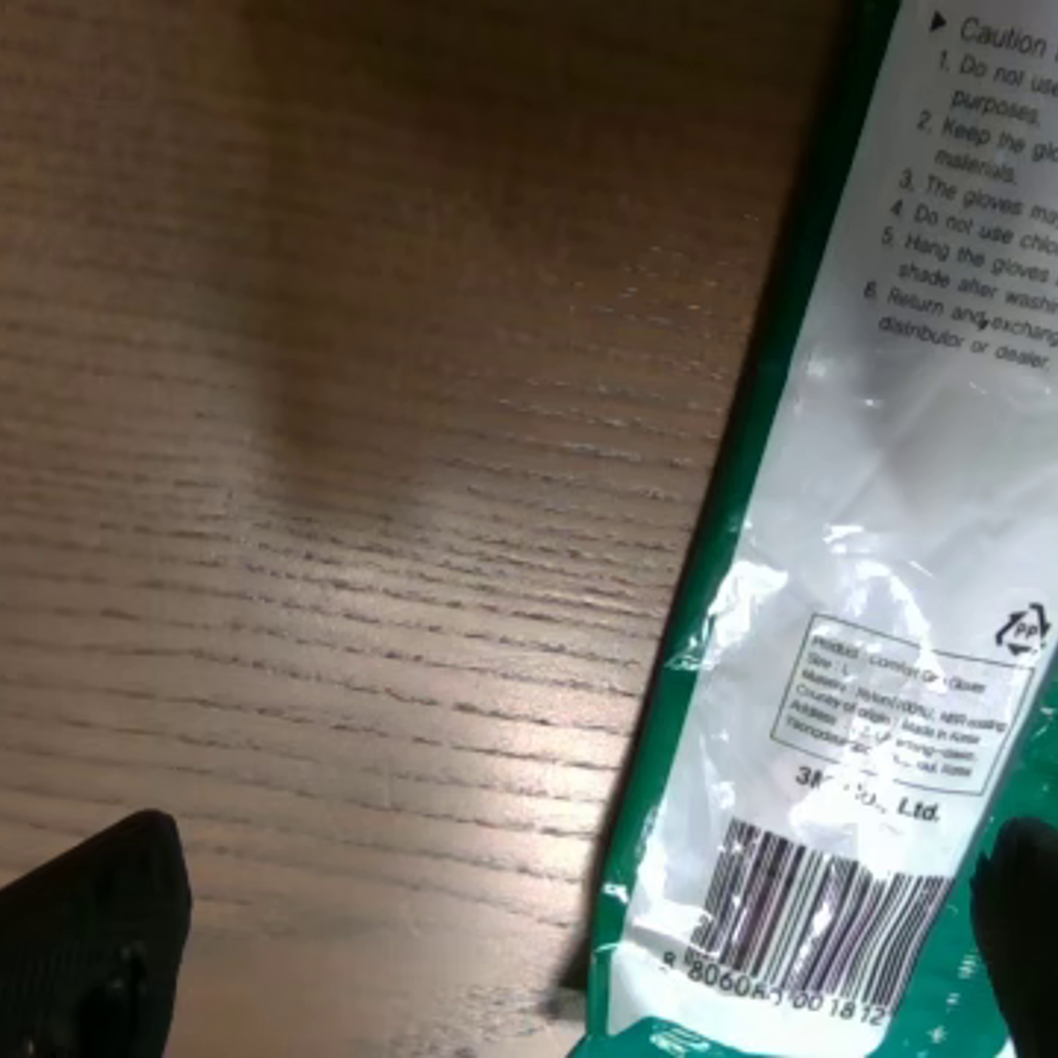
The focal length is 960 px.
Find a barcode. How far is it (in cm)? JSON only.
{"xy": [815, 927], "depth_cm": 15.2}
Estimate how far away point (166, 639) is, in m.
0.15
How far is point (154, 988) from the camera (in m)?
0.09
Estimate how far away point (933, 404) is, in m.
0.12
